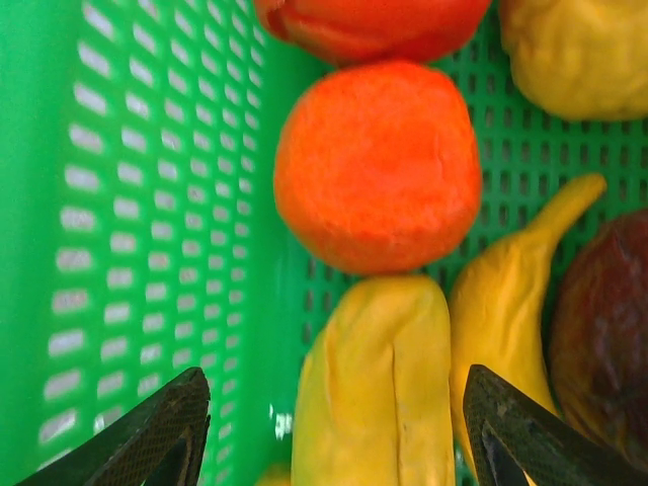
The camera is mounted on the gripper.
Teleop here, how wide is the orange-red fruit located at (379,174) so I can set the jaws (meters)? roughly 0.054 m
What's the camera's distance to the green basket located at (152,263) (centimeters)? roughly 8.9 cm
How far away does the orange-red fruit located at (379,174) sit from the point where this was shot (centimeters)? roughly 10.0 cm
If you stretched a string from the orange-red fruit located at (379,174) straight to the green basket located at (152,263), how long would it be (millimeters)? roughly 58 mm
